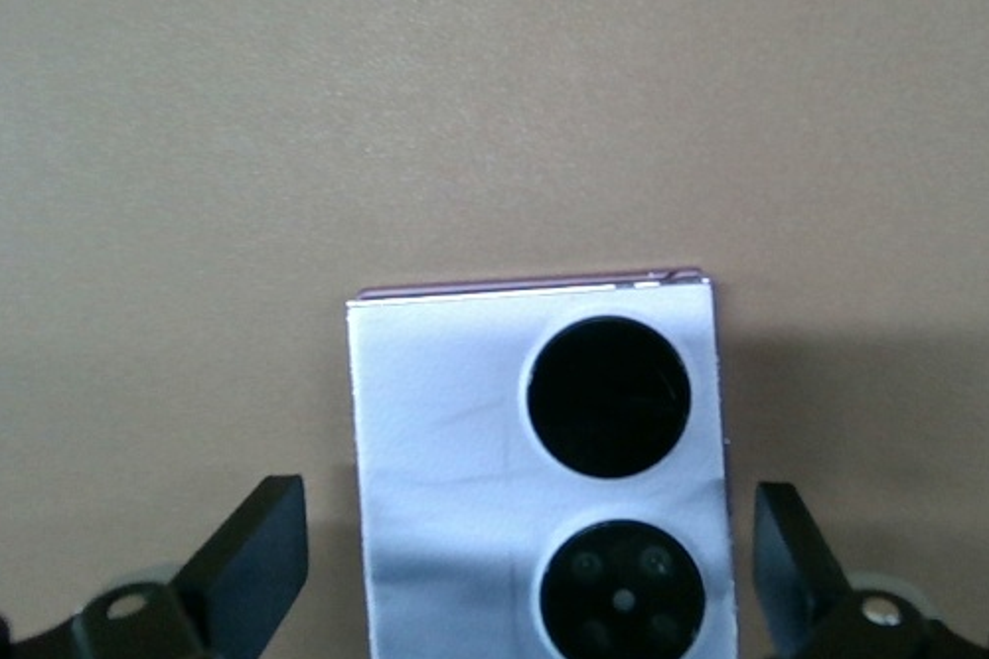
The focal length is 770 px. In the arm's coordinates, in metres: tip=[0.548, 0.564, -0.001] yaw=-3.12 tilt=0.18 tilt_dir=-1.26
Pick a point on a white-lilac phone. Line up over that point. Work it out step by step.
White-lilac phone: at (537, 486)
Spot straight below the gripper: (537, 499)
Error right in the picture ≈ 0.003 m
Error up in the picture ≈ 0.009 m
Picture right, in the arm's axes = (cos(yaw), sin(yaw)) = (cos(-3.12), sin(-3.12)) = (-1.000, -0.022)
Picture up, in the arm's axes = (-sin(yaw), cos(yaw)) = (0.022, -1.000)
Move = error right × picture right + error up × picture up = 0.003 × (-1.000, -0.022) + 0.009 × (0.022, -1.000) = (-0.003, -0.009) m
New position = tip + move = (0.548, 0.564) + (-0.003, -0.009) = (0.545, 0.555) m
Length of the move = √((-0.003)² + (-0.009)²) = 0.009 m
Lined up before the move (within 0.02 m)? 0.009 < 0.02, so yes
